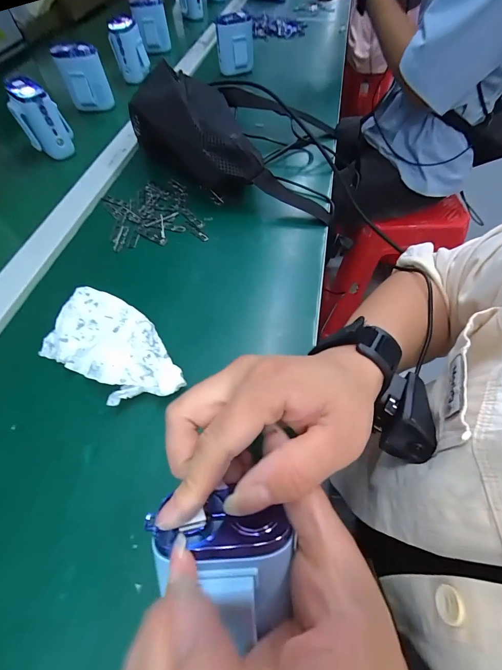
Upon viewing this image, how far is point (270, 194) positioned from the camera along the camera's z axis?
1.179 ft

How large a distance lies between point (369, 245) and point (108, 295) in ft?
2.329

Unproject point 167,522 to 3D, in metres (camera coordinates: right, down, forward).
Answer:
(-0.037, 0.084, 0.143)

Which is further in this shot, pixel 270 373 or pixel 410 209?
pixel 410 209

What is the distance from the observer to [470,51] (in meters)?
0.453

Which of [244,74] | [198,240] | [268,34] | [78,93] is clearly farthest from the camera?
[268,34]

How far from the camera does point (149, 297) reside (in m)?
0.350

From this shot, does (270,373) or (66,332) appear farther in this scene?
(66,332)

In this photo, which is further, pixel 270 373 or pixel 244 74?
pixel 244 74

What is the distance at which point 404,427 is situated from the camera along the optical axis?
192mm

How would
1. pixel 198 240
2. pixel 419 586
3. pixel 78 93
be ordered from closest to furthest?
pixel 419 586, pixel 198 240, pixel 78 93

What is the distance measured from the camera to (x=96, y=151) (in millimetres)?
571

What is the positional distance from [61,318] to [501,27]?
71.9cm

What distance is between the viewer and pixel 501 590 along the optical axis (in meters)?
0.138

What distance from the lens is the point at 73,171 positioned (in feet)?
1.635

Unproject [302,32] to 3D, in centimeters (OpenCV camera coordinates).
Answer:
(12.2, -72.0, 70.2)

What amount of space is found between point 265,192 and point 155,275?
16.2cm

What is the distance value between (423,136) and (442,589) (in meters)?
0.763

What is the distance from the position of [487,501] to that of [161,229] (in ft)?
1.226

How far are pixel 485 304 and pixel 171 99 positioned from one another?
40.6 cm

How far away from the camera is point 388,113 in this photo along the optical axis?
67.3 centimetres

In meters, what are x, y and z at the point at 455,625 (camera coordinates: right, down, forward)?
(0.095, 0.134, 0.143)

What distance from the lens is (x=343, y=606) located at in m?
0.110
